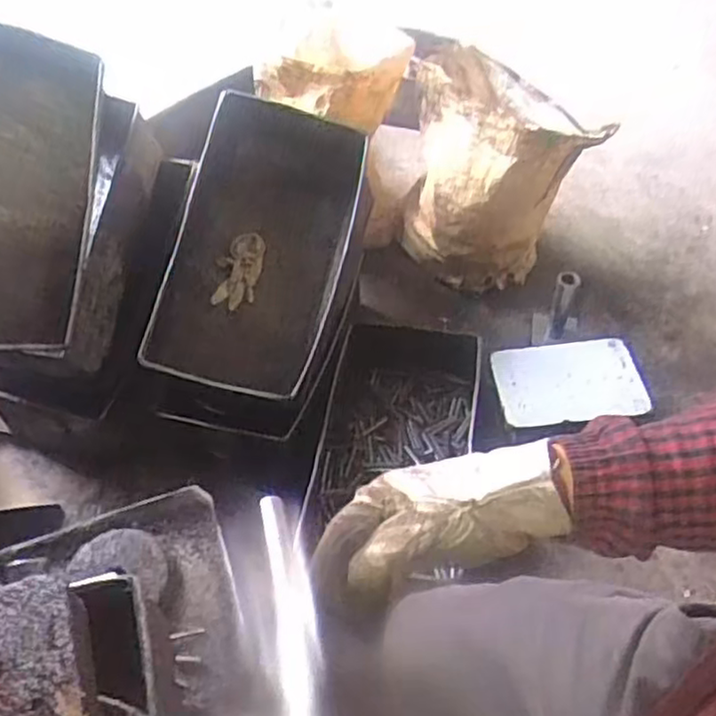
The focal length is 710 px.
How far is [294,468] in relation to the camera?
1.65 m

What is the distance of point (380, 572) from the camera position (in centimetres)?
43.4

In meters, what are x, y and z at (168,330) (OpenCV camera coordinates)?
(-0.420, -0.060, 1.563)

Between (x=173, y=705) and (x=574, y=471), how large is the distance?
67.3cm

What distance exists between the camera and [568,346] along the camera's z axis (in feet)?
5.30

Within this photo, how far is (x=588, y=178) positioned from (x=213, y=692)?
6.251ft

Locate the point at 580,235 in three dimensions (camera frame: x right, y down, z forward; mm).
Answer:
(662, -364, 2101)

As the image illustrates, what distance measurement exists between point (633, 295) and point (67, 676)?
182.4 centimetres

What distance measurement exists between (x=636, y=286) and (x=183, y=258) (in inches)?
48.87

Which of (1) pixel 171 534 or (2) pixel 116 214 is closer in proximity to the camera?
(1) pixel 171 534

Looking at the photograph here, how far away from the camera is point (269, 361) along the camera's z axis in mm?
1631

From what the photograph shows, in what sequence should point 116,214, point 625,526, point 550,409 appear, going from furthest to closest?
1. point 116,214
2. point 550,409
3. point 625,526

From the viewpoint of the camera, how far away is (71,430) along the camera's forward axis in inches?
62.04

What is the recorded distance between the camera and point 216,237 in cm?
160.0

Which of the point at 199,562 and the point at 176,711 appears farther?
the point at 199,562

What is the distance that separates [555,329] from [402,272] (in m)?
0.47

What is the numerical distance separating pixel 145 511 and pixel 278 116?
2.725ft

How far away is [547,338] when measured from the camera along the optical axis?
171.1cm

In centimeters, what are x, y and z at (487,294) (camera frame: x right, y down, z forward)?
(35.4, -17.4, 193.1)

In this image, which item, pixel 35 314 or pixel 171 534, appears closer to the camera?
pixel 171 534

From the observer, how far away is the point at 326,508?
1479 mm

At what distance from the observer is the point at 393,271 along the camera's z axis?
1.98 meters

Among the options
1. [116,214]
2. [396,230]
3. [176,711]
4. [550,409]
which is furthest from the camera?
[396,230]
